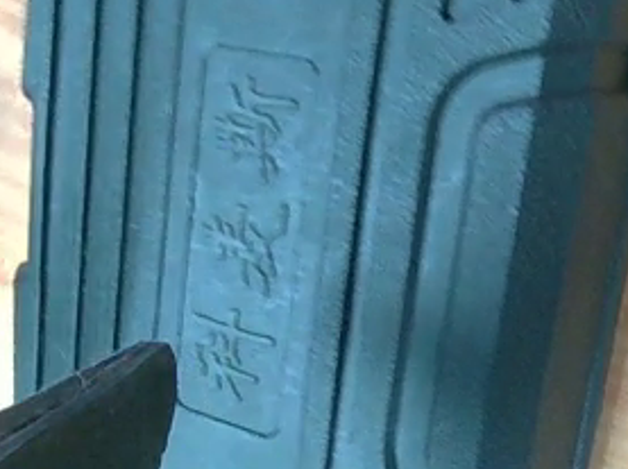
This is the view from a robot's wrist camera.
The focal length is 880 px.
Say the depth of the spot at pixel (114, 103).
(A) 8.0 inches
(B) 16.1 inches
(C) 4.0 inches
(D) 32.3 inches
A
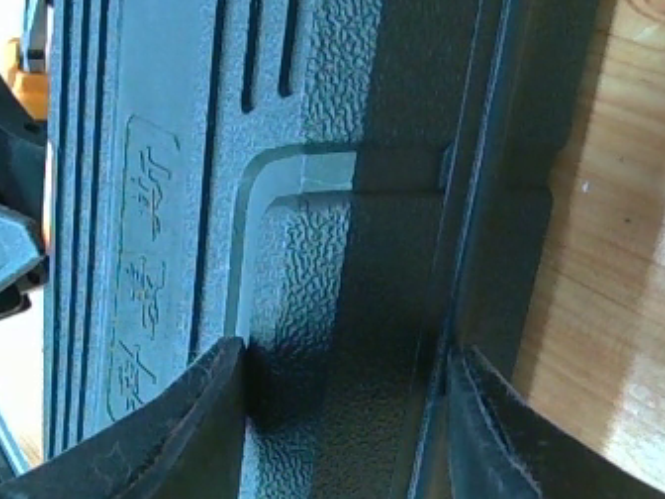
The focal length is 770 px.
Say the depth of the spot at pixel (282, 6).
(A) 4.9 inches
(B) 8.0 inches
A
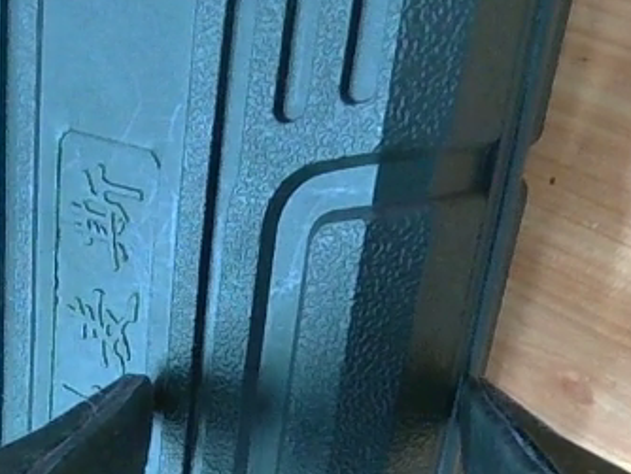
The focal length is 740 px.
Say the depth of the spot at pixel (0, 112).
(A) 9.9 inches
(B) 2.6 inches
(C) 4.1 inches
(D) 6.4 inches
D
